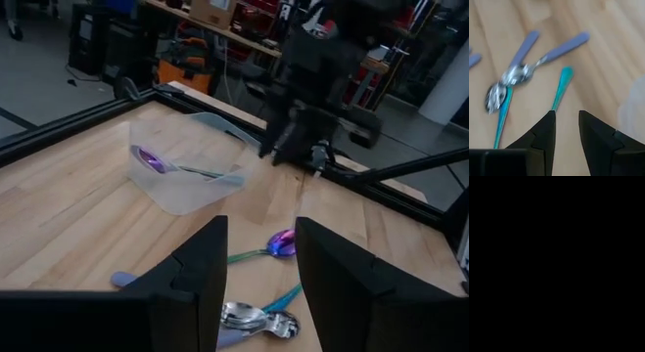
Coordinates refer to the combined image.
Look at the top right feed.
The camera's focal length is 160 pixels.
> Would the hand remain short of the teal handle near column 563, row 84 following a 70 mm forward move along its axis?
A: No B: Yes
B: Yes
